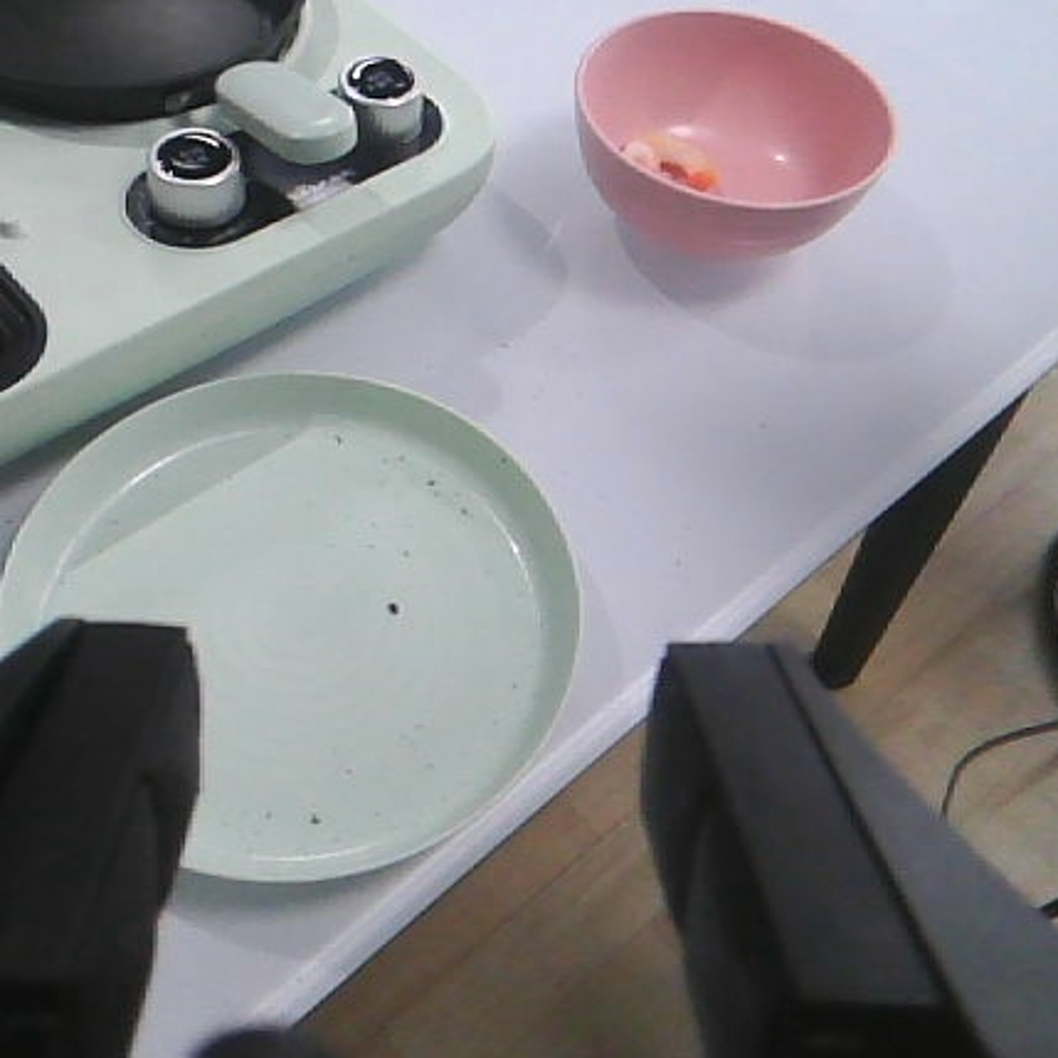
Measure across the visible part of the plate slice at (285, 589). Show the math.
Actual span ≈ 17.9 cm
Edges: (135, 414), (476, 810)
Apparent span = √((476 − 135)² + (810 − 414)²) = 523 px
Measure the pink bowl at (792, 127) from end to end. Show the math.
Actual span ≈ 13.2 cm
Edges: (580, 135), (893, 135)
Apparent span = 893 − 580 = 313 px
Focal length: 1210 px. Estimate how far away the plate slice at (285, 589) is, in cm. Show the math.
Depth = focal length × actual span ÷ apparent span = 1210 × 17.9 ÷ 523 = 41.4 cm
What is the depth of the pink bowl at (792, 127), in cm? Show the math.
Depth = focal length × actual span ÷ apparent span = 1210 × 13.2 ÷ 313 = 51.0 cm
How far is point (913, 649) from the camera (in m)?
1.320
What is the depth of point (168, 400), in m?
0.429
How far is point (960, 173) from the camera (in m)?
0.581
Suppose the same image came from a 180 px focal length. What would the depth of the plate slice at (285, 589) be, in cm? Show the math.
Depth = focal length × actual span ÷ apparent span = 180 × 17.9 ÷ 523 = 6.2 cm
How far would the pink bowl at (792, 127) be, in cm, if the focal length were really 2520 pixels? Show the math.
Depth = focal length × actual span ÷ apparent span = 2520 × 13.2 ÷ 313 = 106.3 cm
